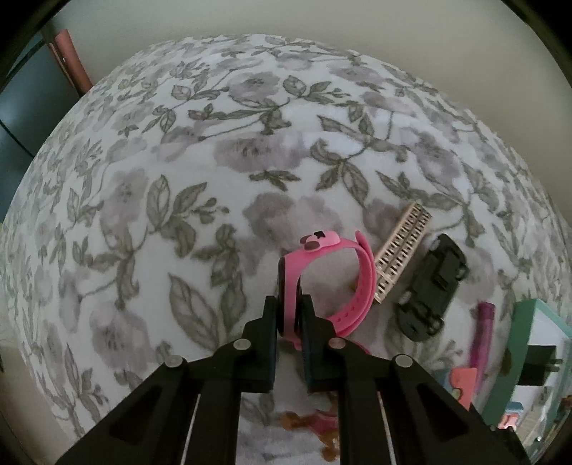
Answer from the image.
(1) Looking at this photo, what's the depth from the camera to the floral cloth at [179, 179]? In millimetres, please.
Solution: 162 millimetres.
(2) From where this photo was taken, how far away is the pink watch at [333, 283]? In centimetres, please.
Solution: 13.8 centimetres.
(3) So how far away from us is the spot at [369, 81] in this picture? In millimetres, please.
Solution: 210 millimetres.
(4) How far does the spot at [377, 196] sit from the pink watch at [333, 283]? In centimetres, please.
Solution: 7.6 centimetres.
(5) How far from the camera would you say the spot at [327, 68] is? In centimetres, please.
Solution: 21.8 centimetres.
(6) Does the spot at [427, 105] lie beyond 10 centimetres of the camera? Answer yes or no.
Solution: Yes.
